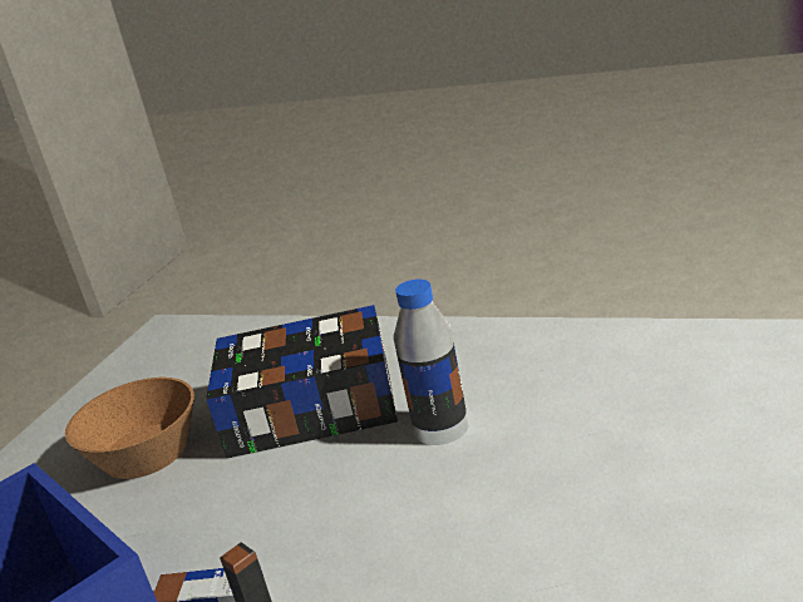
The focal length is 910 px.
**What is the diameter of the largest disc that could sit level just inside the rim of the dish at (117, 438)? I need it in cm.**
approximately 11.7 centimeters

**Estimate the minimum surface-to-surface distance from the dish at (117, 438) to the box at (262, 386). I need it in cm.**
approximately 2.1 centimeters

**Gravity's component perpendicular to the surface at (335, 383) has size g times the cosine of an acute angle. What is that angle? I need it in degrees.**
approximately 90°

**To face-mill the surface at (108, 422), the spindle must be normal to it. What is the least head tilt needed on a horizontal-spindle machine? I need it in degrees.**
approximately 25°

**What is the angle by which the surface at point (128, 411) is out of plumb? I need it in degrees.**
approximately 25°

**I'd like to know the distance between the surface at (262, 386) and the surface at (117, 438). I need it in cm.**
approximately 18.8 centimeters

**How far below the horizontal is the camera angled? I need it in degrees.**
approximately 26°

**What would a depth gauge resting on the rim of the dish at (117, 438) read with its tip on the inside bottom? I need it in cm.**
approximately 4.2 centimeters

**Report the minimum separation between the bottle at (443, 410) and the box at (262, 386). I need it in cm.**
approximately 1.9 centimeters

